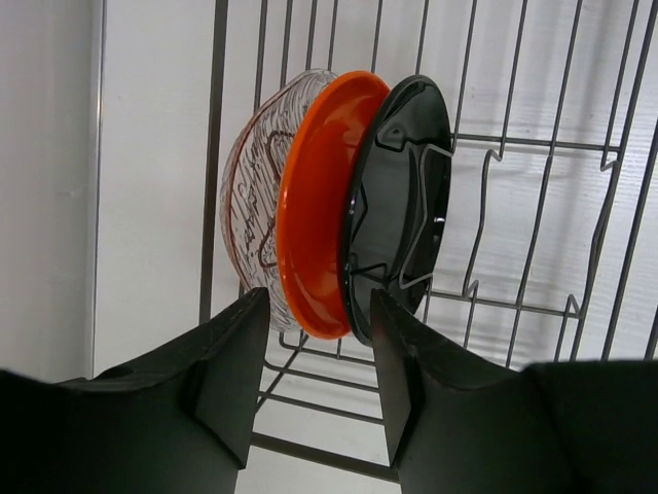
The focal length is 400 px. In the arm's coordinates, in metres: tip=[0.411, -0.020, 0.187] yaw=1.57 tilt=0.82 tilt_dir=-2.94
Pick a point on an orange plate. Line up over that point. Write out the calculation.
Orange plate: at (316, 179)
Spot straight below the gripper: (333, 283)
Error right in the image ≈ -0.010 m
Error up in the image ≈ 0.047 m
Image right, in the arm's axes = (cos(yaw), sin(yaw)) = (cos(1.57), sin(1.57)) = (0.001, 1.000)
Image up, in the arm's axes = (-sin(yaw), cos(yaw)) = (-1.000, 0.001)
Move = error right × image right + error up × image up = -0.010 × (0.001, 1.000) + 0.047 × (-1.000, 0.001) = (-0.047, -0.010) m
New position = tip + move = (0.411, -0.020) + (-0.047, -0.010) = (0.364, -0.030) m
Length of the move = √((-0.047)² + (-0.010)²) = 0.048 m
Lined up to begin with (within 0.02 m)? 0.048 ≥ 0.02, so no
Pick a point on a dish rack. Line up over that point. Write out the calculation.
Dish rack: at (611, 148)
Spot straight below the gripper: (333, 283)
Error right in the image ≈ 0.163 m
Error up in the image ≈ 0.074 m
Image right, in the arm's axes = (cos(yaw), sin(yaw)) = (cos(1.57), sin(1.57)) = (0.001, 1.000)
Image up, in the arm's axes = (-sin(yaw), cos(yaw)) = (-1.000, 0.001)
Move = error right × image right + error up × image up = 0.163 × (0.001, 1.000) + 0.074 × (-1.000, 0.001) = (-0.074, 0.163) m
New position = tip + move = (0.411, -0.020) + (-0.074, 0.163) = (0.337, 0.143) m
Length of the move = √((-0.074)² + 0.163²) = 0.179 m
Lined up to begin with (within 0.02 m)? 0.179 ≥ 0.02, so no
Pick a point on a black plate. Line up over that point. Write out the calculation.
Black plate: at (385, 215)
Spot straight below the gripper: (333, 283)
Error right in the image ≈ 0.021 m
Error up in the image ≈ 0.030 m
Image right, in the arm's axes = (cos(yaw), sin(yaw)) = (cos(1.57), sin(1.57)) = (0.001, 1.000)
Image up, in the arm's axes = (-sin(yaw), cos(yaw)) = (-1.000, 0.001)
Move = error right × image right + error up × image up = 0.021 × (0.001, 1.000) + 0.030 × (-1.000, 0.001) = (-0.030, 0.021) m
New position = tip + move = (0.411, -0.020) + (-0.030, 0.021) = (0.381, 0.001) m
Length of the move = √((-0.030)² + 0.021²) = 0.037 m
Lined up to begin with (within 0.02 m)? 0.037 ≥ 0.02, so no
